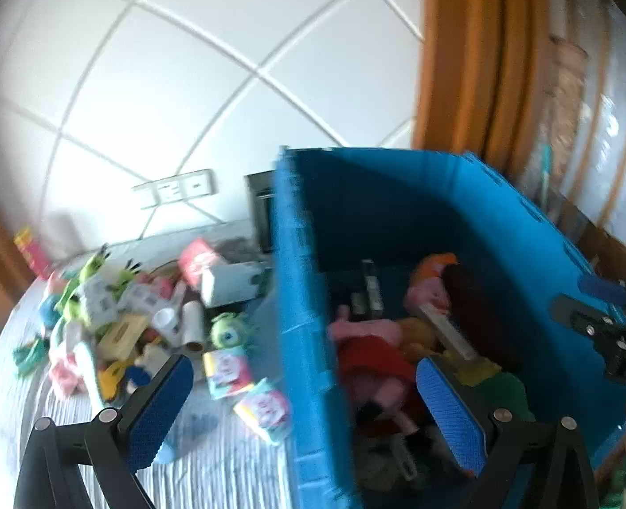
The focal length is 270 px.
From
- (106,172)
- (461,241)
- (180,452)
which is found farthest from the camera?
(106,172)

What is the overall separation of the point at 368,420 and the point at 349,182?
41.0cm

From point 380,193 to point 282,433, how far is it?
46.7 cm

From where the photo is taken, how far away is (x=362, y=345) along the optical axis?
0.948 feet

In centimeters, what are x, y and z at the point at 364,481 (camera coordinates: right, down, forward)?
(7.8, 32.4, 28.8)

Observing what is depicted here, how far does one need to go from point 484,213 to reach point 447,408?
0.495 meters

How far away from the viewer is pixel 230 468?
31.4 centimetres

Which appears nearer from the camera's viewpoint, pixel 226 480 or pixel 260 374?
pixel 226 480

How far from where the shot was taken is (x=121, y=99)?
0.499 metres

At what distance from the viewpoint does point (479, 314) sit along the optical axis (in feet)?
1.076

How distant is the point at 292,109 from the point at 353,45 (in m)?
0.250

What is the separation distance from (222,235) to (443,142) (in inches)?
27.66

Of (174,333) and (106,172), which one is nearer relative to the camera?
(174,333)

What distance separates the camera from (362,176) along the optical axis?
504mm

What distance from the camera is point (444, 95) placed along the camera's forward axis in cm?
58.8

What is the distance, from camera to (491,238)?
1.443 feet

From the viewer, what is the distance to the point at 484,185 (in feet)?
1.462

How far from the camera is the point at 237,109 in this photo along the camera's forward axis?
0.625 m

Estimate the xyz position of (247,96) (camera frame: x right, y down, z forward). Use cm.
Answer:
(-16.4, -41.1, 60.8)

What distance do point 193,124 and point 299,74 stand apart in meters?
0.303

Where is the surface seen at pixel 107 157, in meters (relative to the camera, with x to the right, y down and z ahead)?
(-0.581, -0.293, 0.581)

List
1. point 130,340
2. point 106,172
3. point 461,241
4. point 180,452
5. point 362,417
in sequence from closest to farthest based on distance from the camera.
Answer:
point 362,417, point 180,452, point 130,340, point 461,241, point 106,172

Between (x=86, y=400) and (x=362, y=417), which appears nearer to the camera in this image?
(x=362, y=417)
